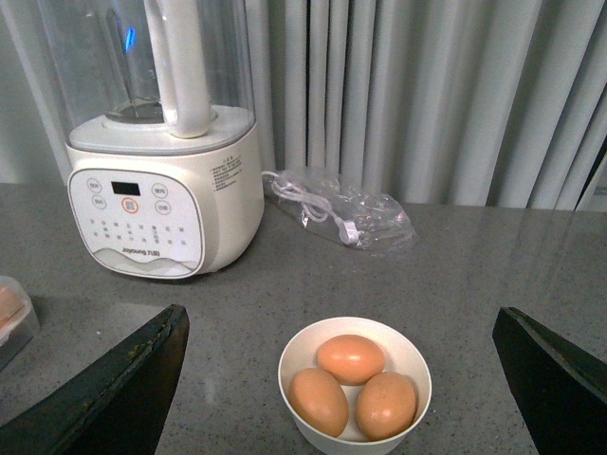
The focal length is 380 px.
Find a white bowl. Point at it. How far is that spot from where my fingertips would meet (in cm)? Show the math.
Where the fingertips would meet: pixel (333, 317), depth ≈ 10.0 cm
White bowl: pixel (405, 360), depth ≈ 31.8 cm
Forward = object depth − fingertip depth = 31.8 − 10.0 = 21.8 cm
Right of the fingertips ≈ 7.8 cm
Down from the fingertips ≈ 8.6 cm
Total distance = √(forward² + right² + down²) = √(21.8² + 7.8² + 8.6²) = 24.7 cm
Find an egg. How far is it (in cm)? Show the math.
Pixel: (386, 403)
Opposite edges: (357, 406), (415, 406)
Size in pixels = 415 − 357 = 58 px
True size ≈ 4.4 cm
Depth = focal length × true size ÷ size in pixels = 380 × 4.4 ÷ 58 = 28.8 cm
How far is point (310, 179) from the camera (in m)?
0.627
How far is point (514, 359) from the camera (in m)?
0.091
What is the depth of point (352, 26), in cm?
52.1
